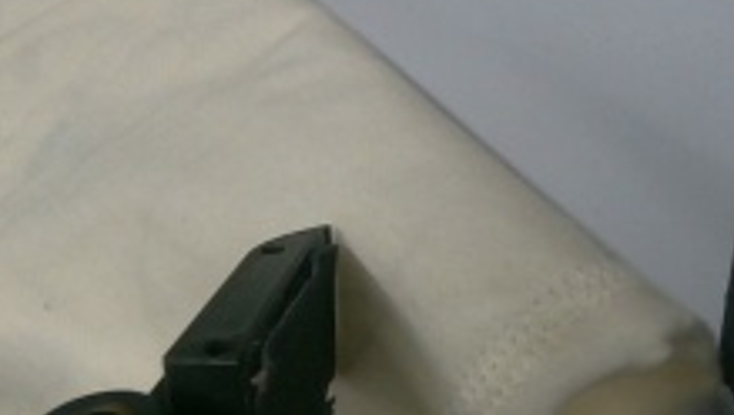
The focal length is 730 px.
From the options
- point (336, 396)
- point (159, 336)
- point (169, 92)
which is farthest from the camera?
point (169, 92)

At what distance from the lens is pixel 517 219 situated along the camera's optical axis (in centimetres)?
9.1

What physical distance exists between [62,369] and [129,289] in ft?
0.062

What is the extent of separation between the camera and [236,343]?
71mm

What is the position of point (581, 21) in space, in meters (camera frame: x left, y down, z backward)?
(-0.044, -0.038, -0.145)

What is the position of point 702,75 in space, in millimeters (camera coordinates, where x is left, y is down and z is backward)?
(-62, -25, -130)

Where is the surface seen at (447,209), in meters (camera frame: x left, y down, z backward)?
(-0.011, 0.000, -0.097)

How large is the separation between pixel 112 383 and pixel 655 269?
87mm

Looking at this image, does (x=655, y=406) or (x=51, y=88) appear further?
(x=51, y=88)

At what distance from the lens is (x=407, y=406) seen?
0.087 metres

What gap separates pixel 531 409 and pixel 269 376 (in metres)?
0.028

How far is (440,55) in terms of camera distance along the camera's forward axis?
0.496 feet

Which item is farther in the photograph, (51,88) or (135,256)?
(51,88)

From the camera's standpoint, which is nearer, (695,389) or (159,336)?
(695,389)

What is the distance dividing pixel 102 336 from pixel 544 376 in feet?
0.289

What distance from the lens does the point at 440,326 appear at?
87mm

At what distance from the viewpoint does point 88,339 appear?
138 mm

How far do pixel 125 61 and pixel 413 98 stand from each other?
0.246 feet

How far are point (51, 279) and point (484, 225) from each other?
0.095 m

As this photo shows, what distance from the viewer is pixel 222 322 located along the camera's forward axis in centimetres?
7.6

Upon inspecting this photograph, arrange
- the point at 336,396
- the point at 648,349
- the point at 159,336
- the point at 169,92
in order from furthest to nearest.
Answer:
the point at 169,92
the point at 159,336
the point at 336,396
the point at 648,349

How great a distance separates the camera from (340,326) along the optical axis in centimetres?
9.8

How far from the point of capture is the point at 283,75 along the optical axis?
0.522 ft
